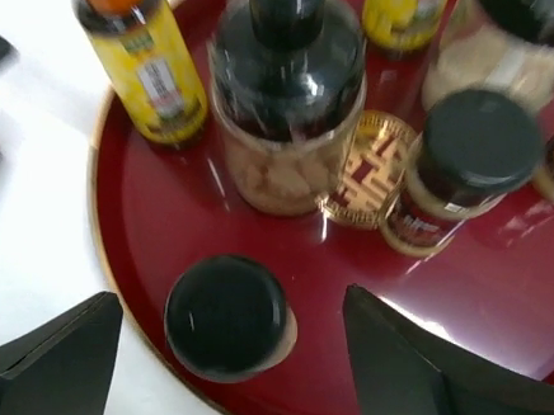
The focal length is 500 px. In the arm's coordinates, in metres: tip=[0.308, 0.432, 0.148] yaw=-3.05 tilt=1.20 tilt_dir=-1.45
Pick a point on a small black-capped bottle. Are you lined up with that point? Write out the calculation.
Small black-capped bottle: pixel (224, 315)
Going straight down, the gripper lands at: (230, 301)
Offset right in the picture ≈ -0.001 m
Offset up in the picture ≈ -0.005 m
Picture right, in the arm's axes = (cos(yaw), sin(yaw)) = (cos(-3.05), sin(-3.05)) = (-0.996, -0.091)
Picture up, in the arm's axes = (-sin(yaw), cos(yaw)) = (0.091, -0.996)
Move = offset right · picture right + offset up · picture up = -0.001 · (-0.996, -0.091) + (-0.005) · (0.091, -0.996) = (0.001, 0.005) m
Target = tip + move = (0.308, 0.432) + (0.001, 0.005) = (0.309, 0.437) m
Length of the move = √(0.001² + 0.005²) = 0.005 m
Lined up (within 0.02 m)? 0.005 < 0.02, so yes
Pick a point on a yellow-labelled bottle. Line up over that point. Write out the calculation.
Yellow-labelled bottle: pixel (150, 61)
Going straight down, the gripper lands at: (230, 301)
Offset right in the picture ≈ -0.038 m
Offset up in the picture ≈ 0.113 m
Picture right, in the arm's axes = (cos(yaw), sin(yaw)) = (cos(-3.05), sin(-3.05)) = (-0.996, -0.091)
Picture up, in the arm's axes = (-sin(yaw), cos(yaw)) = (0.091, -0.996)
Move = offset right · picture right + offset up · picture up = -0.038 · (-0.996, -0.091) + 0.113 · (0.091, -0.996) = (0.048, -0.109) m
Target = tip + move = (0.308, 0.432) + (0.048, -0.109) = (0.356, 0.323) m
Length of the move = √(0.048² + (-0.109)²) = 0.119 m
Lined up already (within 0.02 m)? 0.119 ≥ 0.02, so no
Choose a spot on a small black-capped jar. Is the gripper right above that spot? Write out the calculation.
Small black-capped jar: pixel (461, 156)
Going straight down, the gripper lands at: (230, 301)
Offset right in the picture ≈ 0.078 m
Offset up in the picture ≈ 0.048 m
Picture right, in the arm's axes = (cos(yaw), sin(yaw)) = (cos(-3.05), sin(-3.05)) = (-0.996, -0.091)
Picture up, in the arm's axes = (-sin(yaw), cos(yaw)) = (0.091, -0.996)
Move = offset right · picture right + offset up · picture up = 0.078 · (-0.996, -0.091) + 0.048 · (0.091, -0.996) = (-0.073, -0.055) m
Target = tip + move = (0.308, 0.432) + (-0.073, -0.055) = (0.235, 0.377) m
Length of the move = √((-0.073)² + (-0.055)²) = 0.091 m
Lined up (within 0.02 m)? 0.091 ≥ 0.02, so no
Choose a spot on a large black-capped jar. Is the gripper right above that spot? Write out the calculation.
Large black-capped jar: pixel (286, 93)
Going straight down, the gripper lands at: (230, 301)
Offset right in the picture ≈ 0.020 m
Offset up in the picture ≈ 0.073 m
Picture right, in the arm's axes = (cos(yaw), sin(yaw)) = (cos(-3.05), sin(-3.05)) = (-0.996, -0.091)
Picture up, in the arm's axes = (-sin(yaw), cos(yaw)) = (0.091, -0.996)
Move = offset right · picture right + offset up · picture up = 0.020 · (-0.996, -0.091) + 0.073 · (0.091, -0.996) = (-0.013, -0.075) m
Target = tip + move = (0.308, 0.432) + (-0.013, -0.075) = (0.295, 0.357) m
Length of the move = √((-0.013)² + (-0.075)²) = 0.076 m
Lined up (within 0.02 m)? 0.076 ≥ 0.02, so no
